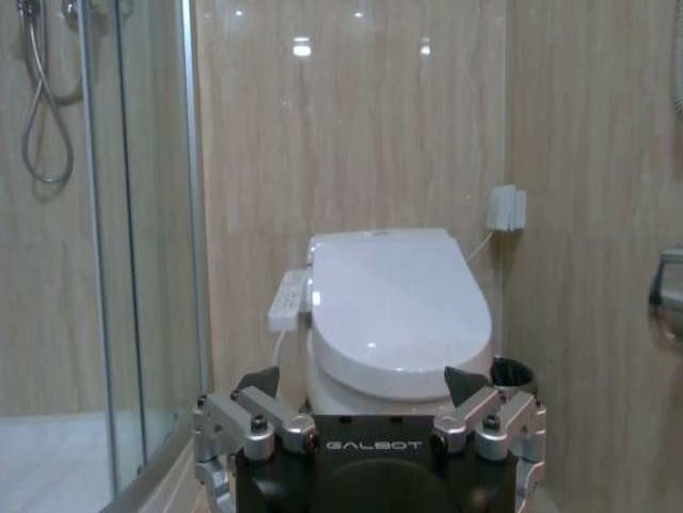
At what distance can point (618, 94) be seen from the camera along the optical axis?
2.581ft

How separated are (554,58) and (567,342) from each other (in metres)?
0.609

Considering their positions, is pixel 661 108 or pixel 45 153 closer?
pixel 661 108

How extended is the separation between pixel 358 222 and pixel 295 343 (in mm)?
402

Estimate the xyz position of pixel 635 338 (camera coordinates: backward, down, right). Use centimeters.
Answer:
(-75.2, 12.6, 62.7)

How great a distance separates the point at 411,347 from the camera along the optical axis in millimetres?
606

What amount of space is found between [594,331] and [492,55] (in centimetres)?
81.1

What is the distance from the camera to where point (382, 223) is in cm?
127.6

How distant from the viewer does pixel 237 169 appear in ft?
4.059

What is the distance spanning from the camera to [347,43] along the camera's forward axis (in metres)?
1.240

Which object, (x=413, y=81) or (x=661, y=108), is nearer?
(x=661, y=108)

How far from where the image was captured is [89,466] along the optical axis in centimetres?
105.4

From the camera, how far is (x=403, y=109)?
4.145 feet

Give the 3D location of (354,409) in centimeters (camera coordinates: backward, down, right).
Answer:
(-61.0, 19.5, 1.6)

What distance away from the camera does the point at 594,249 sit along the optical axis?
0.861m

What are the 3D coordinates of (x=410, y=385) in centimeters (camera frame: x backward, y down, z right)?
(-56.2, 15.0, 10.4)

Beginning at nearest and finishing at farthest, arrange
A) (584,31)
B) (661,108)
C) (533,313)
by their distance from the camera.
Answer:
(661,108) < (584,31) < (533,313)

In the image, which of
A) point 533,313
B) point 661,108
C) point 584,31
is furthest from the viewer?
point 533,313

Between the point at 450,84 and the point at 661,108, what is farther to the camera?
the point at 450,84

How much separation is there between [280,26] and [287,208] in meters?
0.479

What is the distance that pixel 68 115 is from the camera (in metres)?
1.189

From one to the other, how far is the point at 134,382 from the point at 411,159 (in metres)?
1.001

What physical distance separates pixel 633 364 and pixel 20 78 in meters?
1.884
